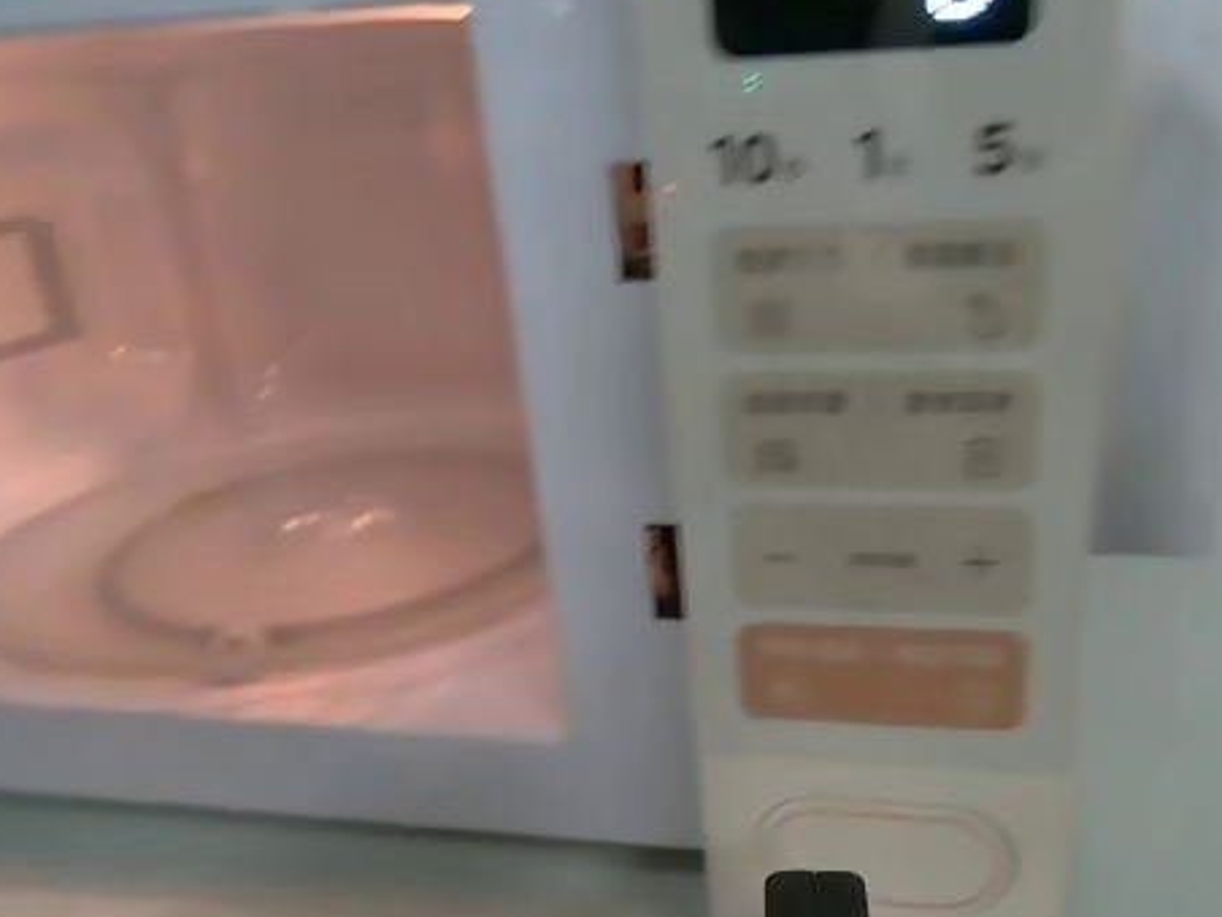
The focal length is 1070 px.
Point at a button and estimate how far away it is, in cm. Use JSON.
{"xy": [885, 856], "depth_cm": 23.7}
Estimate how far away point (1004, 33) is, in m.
0.169
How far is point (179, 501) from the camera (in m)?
0.443
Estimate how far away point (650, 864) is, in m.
0.298
